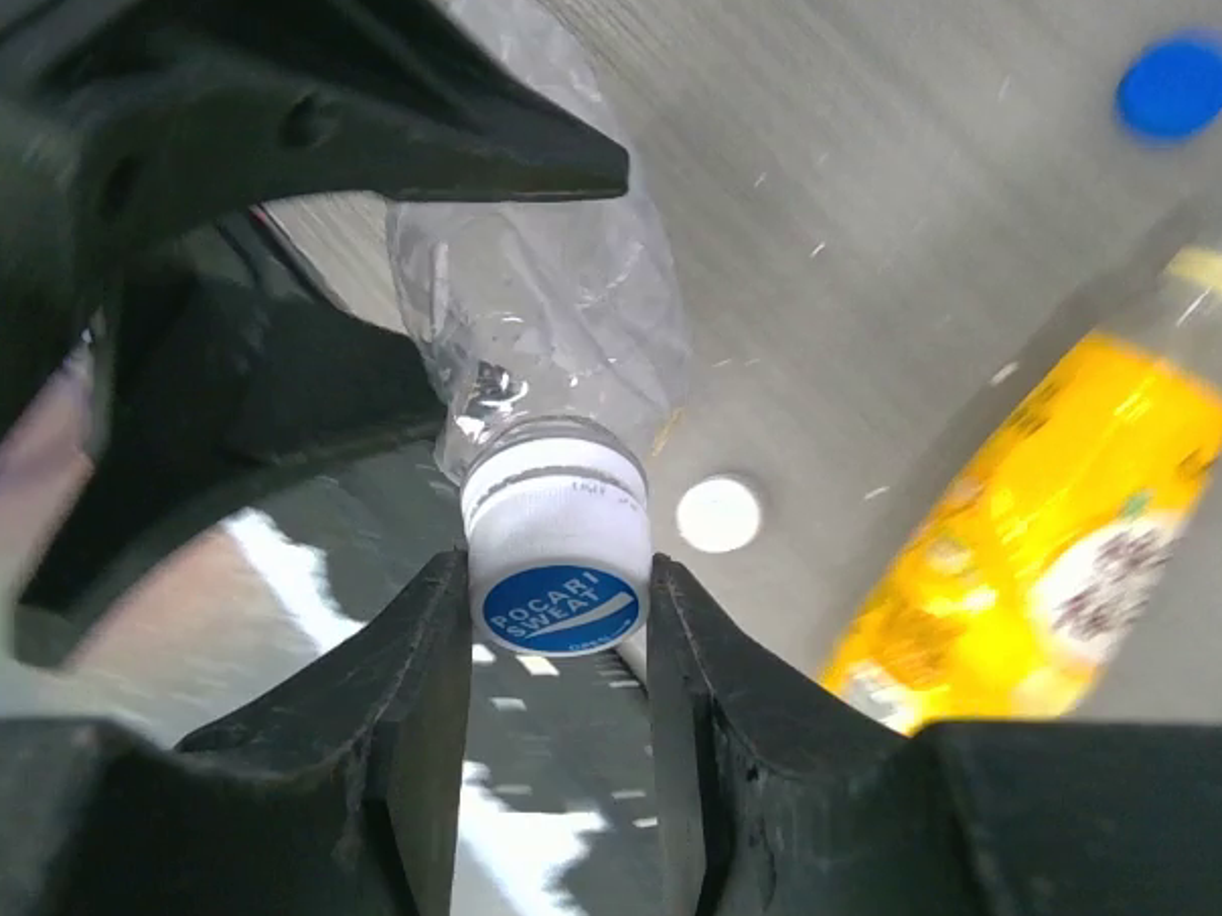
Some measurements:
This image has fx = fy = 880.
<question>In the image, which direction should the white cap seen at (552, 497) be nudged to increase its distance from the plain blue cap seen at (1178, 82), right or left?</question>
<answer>left</answer>
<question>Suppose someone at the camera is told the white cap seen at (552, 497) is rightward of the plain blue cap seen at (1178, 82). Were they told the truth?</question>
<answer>no</answer>
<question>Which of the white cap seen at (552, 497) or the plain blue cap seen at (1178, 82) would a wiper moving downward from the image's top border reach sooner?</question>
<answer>the plain blue cap</answer>
